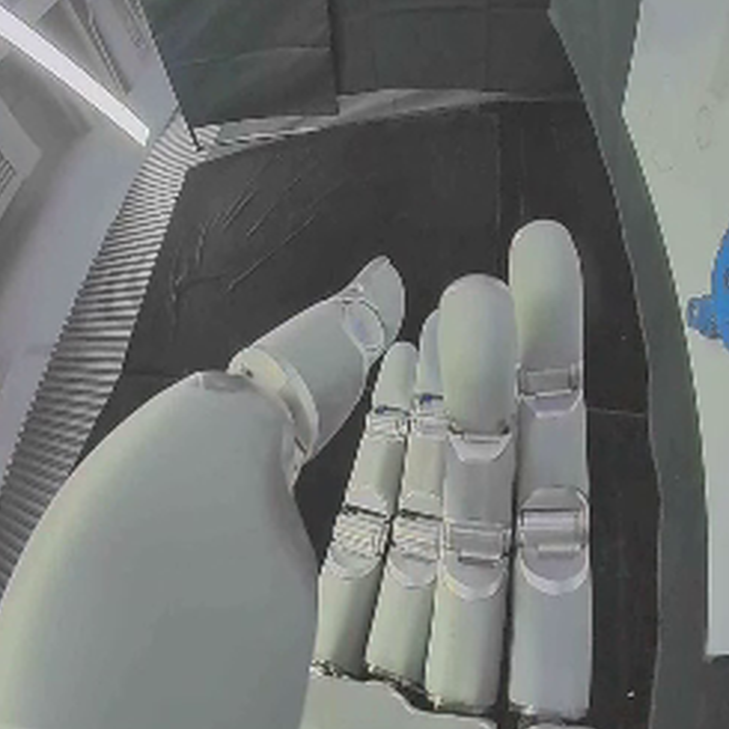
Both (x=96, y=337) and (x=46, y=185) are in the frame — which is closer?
(x=96, y=337)

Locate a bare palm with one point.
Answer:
(409,709)

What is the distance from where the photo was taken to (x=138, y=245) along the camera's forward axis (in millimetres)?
1240

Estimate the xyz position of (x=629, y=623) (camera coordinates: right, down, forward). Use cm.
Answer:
(43.9, 30.4, 53.0)

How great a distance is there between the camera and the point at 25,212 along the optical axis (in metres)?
1.337

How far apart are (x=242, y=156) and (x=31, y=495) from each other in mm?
1123

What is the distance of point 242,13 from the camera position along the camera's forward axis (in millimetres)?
1039

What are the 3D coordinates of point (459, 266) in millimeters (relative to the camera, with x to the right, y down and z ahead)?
(211, -174, 890)

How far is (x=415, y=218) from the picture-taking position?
0.988 metres

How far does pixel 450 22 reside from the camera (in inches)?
40.89

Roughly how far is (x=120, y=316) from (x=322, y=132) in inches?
31.38

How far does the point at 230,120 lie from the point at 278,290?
706mm

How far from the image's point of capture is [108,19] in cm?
184.2

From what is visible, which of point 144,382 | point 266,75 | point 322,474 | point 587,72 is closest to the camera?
point 587,72

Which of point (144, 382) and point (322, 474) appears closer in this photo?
point (322, 474)

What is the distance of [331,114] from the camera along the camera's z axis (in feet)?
4.264

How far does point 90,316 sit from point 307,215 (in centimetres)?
77.0

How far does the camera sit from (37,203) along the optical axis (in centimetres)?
138.9
